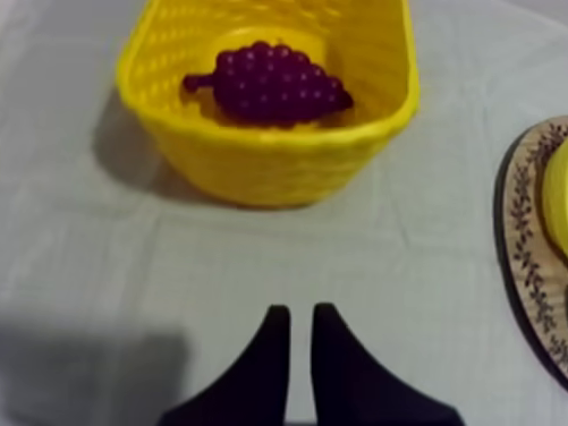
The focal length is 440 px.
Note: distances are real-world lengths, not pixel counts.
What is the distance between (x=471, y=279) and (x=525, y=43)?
348mm

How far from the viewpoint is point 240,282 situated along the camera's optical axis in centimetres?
32.3

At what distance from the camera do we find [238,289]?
12.65 inches

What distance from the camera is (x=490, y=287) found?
335 mm

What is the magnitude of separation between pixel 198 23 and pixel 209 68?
1.92 inches

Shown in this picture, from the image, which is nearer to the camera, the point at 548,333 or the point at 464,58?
the point at 548,333

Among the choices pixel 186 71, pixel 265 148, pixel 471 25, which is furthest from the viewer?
pixel 471 25

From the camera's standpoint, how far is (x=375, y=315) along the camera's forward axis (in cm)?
31.3

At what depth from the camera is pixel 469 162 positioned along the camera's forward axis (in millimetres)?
381

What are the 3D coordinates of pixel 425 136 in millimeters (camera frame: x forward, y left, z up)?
(391, -132, 72)

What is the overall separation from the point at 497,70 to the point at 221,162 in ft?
1.149

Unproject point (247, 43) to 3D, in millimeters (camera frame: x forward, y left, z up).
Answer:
(426, 37, 174)

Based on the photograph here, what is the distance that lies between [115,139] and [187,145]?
0.145 metres

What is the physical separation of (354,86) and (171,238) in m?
0.205

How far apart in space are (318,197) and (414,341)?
0.437ft

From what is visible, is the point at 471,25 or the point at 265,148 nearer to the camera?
the point at 265,148

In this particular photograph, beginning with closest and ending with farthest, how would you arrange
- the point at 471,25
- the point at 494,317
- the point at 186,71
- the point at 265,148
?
1. the point at 265,148
2. the point at 494,317
3. the point at 186,71
4. the point at 471,25

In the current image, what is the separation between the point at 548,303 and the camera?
1.069 feet

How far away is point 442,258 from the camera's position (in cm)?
34.1

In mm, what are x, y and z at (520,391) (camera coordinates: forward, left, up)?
(296, -191, -145)

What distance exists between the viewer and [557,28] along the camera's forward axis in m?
0.512

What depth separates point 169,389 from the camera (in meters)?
0.287

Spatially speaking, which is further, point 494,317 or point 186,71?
point 186,71
